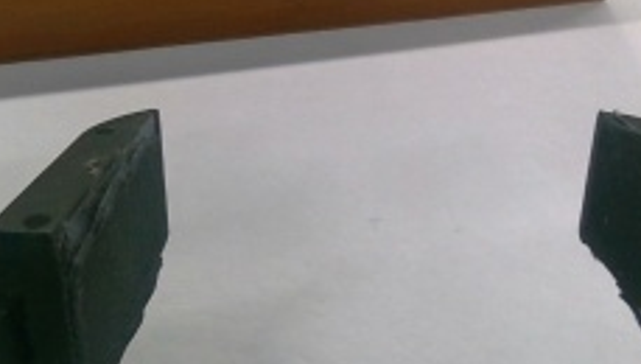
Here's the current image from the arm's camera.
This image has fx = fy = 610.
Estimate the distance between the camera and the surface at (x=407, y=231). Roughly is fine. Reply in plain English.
The surface at (x=407, y=231) sits about 15 centimetres away.
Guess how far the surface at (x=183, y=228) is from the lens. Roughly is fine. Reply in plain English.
Looks like 14 centimetres.
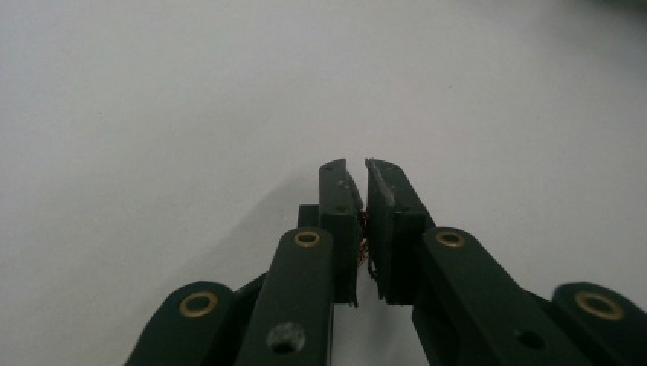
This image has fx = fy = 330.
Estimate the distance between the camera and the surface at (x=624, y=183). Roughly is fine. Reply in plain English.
The surface at (x=624, y=183) sits about 14 centimetres away.
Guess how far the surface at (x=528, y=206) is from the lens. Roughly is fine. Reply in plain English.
Looks like 13 centimetres.
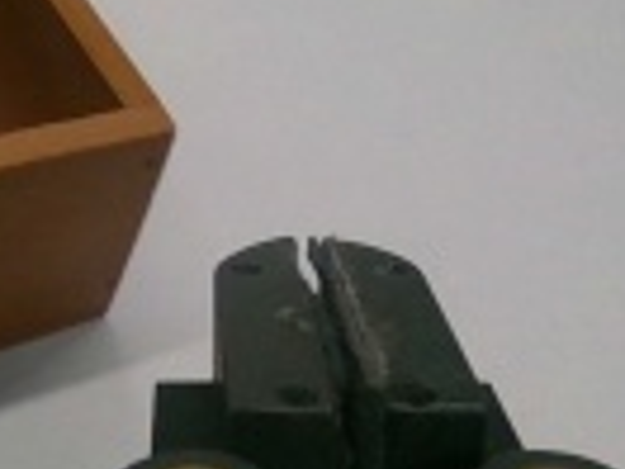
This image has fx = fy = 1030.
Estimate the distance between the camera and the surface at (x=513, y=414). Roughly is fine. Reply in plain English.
The surface at (x=513, y=414) sits about 22 centimetres away.
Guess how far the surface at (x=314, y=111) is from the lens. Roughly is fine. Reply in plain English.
Looks like 27 centimetres.
